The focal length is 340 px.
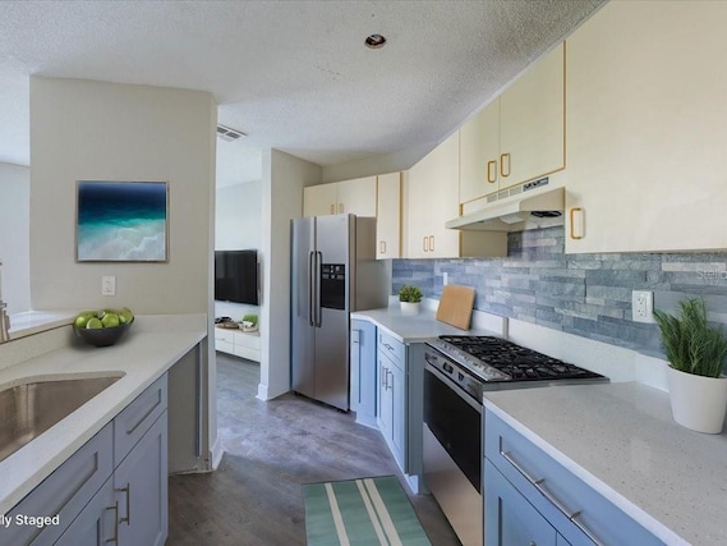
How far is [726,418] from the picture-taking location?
3.47 ft

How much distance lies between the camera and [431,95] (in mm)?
2224

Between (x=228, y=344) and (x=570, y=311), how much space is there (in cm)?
432

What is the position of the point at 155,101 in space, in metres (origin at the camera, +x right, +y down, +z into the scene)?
(-1.29, -1.05, 2.05)

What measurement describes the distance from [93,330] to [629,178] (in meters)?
2.27

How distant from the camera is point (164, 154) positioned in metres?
2.07

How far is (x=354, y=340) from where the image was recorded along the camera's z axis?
2.89 m

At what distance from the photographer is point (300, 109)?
2401 mm

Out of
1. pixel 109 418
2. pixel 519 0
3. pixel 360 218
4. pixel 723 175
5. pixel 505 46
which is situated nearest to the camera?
pixel 723 175

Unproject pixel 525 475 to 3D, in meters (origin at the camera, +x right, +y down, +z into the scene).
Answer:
(0.46, 0.58, 1.00)

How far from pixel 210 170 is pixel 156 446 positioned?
1592mm

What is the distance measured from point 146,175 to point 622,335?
2.60 m

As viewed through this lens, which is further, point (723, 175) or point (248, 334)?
point (248, 334)

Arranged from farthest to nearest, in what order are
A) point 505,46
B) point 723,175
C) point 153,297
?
point 153,297
point 505,46
point 723,175

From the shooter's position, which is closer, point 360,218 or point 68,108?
point 68,108

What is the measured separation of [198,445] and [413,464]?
134cm

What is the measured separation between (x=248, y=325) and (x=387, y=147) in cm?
296

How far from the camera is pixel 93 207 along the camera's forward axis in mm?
1979

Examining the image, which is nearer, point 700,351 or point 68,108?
point 700,351

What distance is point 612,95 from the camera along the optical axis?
1049 millimetres

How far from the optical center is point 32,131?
1922 mm

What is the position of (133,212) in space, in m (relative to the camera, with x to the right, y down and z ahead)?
(-1.41, -0.37, 2.03)

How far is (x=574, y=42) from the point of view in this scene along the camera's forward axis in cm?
120
